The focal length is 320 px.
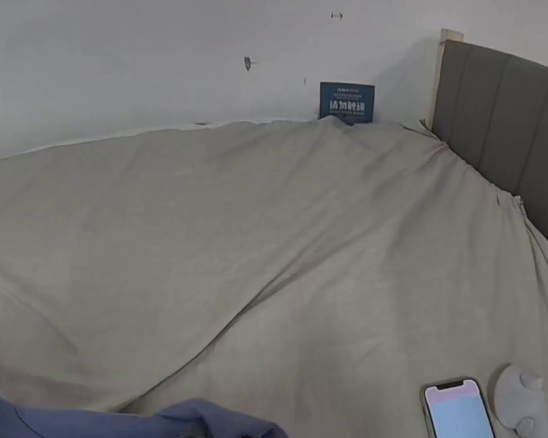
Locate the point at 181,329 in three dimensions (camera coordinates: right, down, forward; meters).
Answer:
(-0.103, 0.124, 0.337)

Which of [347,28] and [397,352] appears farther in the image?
[347,28]

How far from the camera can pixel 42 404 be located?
0.241 meters

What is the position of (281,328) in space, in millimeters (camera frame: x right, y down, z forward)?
(10, 120, 342)

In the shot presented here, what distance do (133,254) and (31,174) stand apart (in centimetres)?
59.4

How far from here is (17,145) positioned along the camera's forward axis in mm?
1058

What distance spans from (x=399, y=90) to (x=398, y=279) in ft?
2.767

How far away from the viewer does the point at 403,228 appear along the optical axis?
483 millimetres

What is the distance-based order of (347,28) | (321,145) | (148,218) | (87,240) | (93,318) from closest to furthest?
(93,318), (87,240), (148,218), (321,145), (347,28)

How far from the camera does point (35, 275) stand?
40.2cm

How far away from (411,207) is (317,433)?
15.90 inches

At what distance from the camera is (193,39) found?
0.923m

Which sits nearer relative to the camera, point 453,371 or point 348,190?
point 453,371

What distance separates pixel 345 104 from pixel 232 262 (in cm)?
81.7

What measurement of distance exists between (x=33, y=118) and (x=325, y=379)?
1339 millimetres

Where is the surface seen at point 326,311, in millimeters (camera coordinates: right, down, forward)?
(63, 104, 361)

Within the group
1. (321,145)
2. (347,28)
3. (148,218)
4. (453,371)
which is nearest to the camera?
(453,371)

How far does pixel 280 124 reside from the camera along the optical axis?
93.6 cm

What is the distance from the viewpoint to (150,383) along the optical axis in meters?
0.279

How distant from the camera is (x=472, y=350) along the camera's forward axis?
31.4 cm

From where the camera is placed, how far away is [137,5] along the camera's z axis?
2.771ft

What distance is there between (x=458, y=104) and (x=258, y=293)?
778 millimetres
